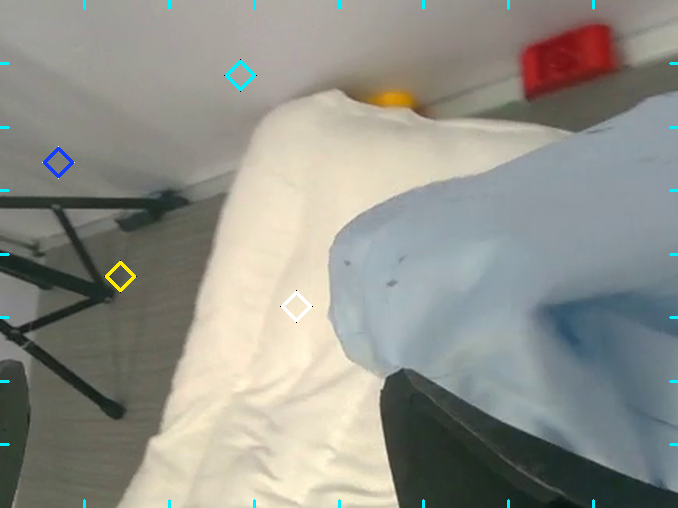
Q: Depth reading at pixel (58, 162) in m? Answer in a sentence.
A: I'd say 0.719 m.
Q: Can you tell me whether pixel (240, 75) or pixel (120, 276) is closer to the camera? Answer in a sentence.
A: Pixel (240, 75) is in front.
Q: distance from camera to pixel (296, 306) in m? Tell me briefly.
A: About 0.514 m from the camera.
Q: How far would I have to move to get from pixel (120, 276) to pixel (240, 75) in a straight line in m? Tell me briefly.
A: Roughly 0.344 m.
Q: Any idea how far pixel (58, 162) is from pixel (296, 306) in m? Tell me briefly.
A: Looks like 0.375 m.
